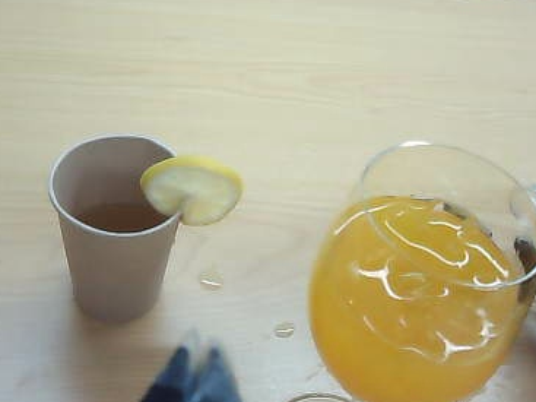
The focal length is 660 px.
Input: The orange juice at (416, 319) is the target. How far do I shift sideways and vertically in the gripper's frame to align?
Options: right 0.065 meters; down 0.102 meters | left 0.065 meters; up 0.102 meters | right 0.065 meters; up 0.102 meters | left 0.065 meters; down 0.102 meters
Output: right 0.065 meters; down 0.102 meters
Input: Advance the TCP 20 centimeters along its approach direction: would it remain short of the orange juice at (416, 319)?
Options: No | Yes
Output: No
